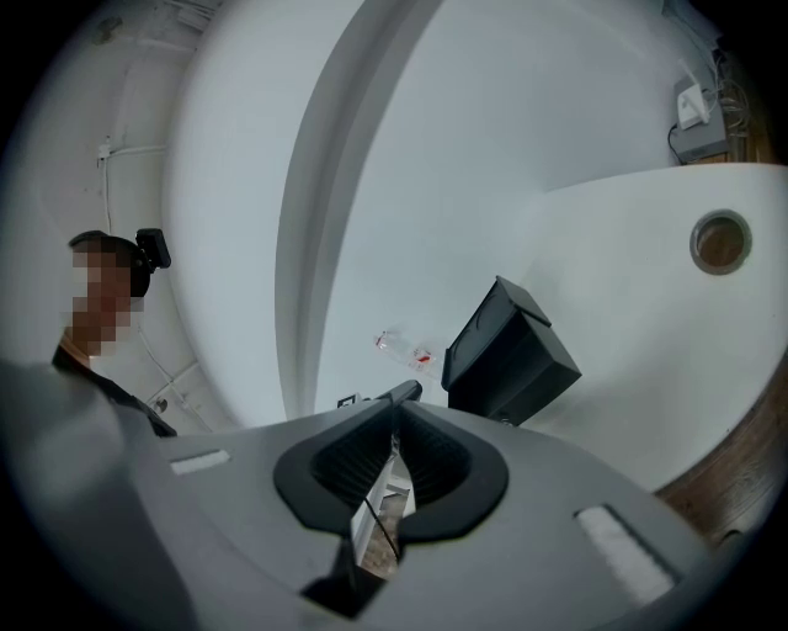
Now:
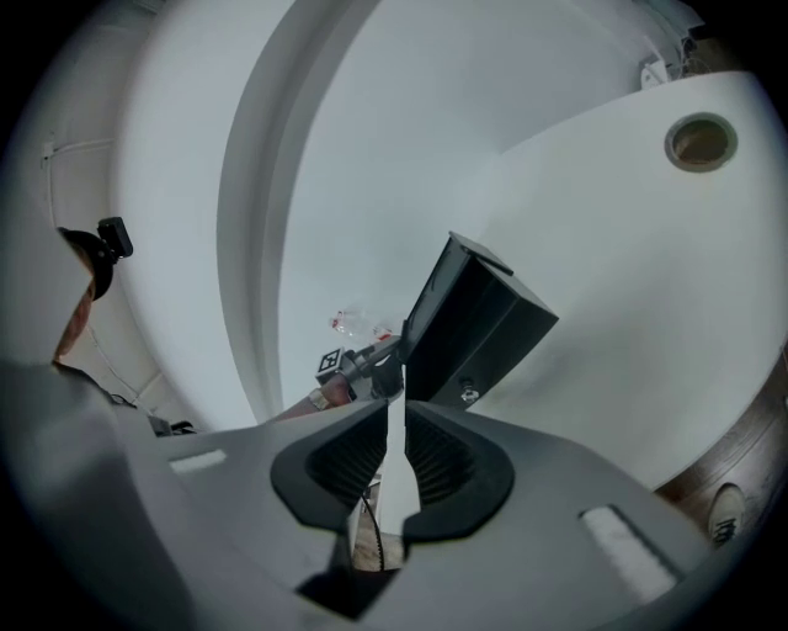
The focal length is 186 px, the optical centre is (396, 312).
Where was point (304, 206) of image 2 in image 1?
[360, 232]
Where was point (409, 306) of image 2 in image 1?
[454, 335]
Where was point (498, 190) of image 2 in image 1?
[544, 234]
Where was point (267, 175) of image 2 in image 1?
[326, 200]
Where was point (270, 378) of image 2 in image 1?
[306, 382]
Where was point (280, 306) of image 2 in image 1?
[327, 319]
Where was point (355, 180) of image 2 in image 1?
[409, 213]
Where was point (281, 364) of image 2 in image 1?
[320, 370]
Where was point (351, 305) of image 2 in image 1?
[395, 325]
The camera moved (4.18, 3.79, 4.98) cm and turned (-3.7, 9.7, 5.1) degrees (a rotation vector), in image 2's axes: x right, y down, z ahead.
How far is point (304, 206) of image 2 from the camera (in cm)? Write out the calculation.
In image 1: (360, 232)
Lens distortion: too large to triangulate
Estimated depth ≈ 50.4 cm
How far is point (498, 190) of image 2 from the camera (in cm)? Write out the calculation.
In image 1: (544, 234)
Lens distortion: too large to triangulate
Estimated depth ≈ 35.8 cm
